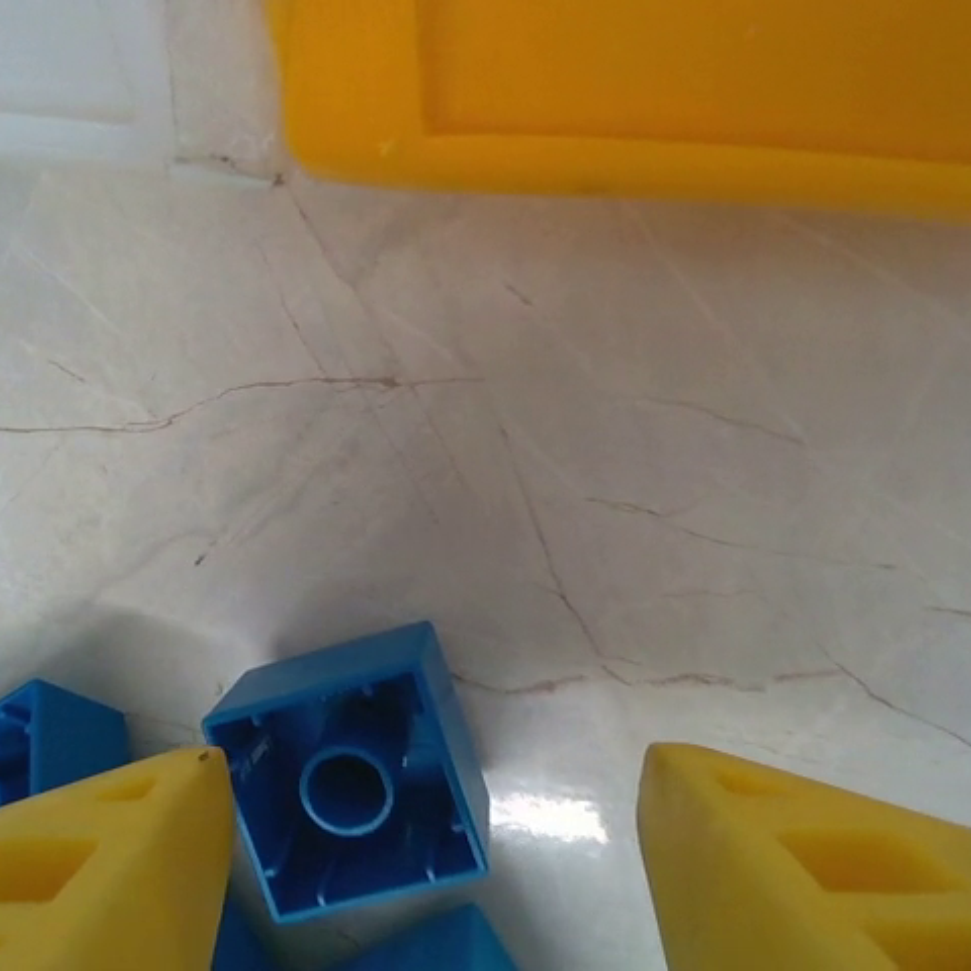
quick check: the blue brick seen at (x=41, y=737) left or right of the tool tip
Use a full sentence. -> In the photo, the blue brick seen at (x=41, y=737) is found to the left of the gripper.
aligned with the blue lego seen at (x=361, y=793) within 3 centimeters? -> yes
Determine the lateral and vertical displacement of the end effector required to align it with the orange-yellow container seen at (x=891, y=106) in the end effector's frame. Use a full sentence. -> The in-plane displacement from the gripper axis to the orange-yellow container seen at (x=891, y=106) amounts to 4.3 centimeters to the right and 7.2 centimeters up.
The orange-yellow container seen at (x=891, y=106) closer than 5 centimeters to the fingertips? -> no
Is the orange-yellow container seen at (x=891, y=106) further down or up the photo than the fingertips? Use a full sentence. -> The orange-yellow container seen at (x=891, y=106) is further up in the photo.
